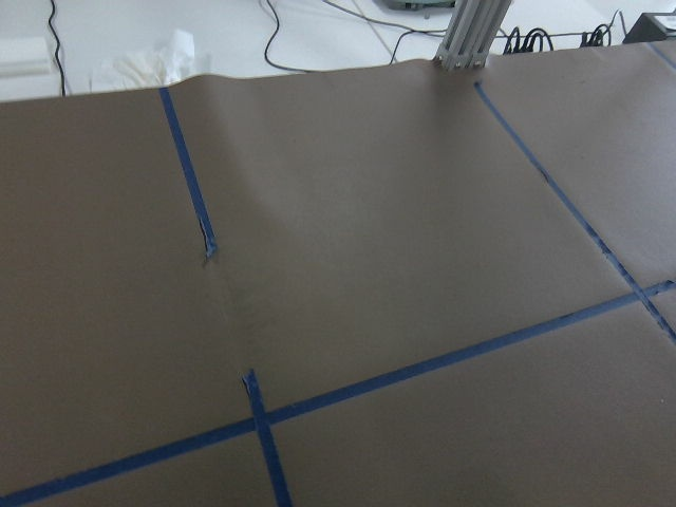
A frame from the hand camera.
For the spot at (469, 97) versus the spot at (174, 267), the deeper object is the spot at (469, 97).
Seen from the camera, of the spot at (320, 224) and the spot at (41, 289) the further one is the spot at (320, 224).
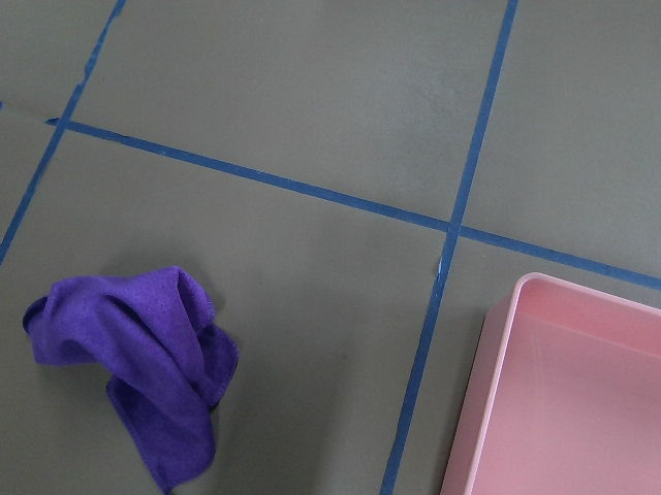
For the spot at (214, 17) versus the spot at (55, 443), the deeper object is the spot at (214, 17).
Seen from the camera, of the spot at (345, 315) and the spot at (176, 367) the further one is the spot at (345, 315).
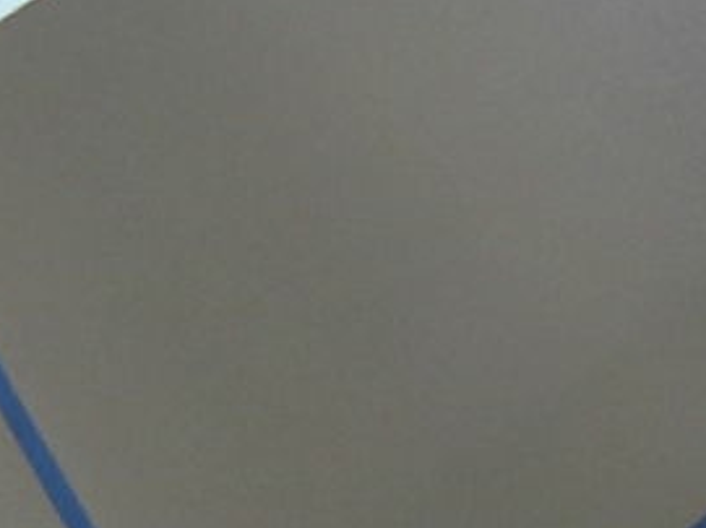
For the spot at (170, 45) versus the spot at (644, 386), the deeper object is the spot at (170, 45).
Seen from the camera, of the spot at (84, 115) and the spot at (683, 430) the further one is the spot at (84, 115).
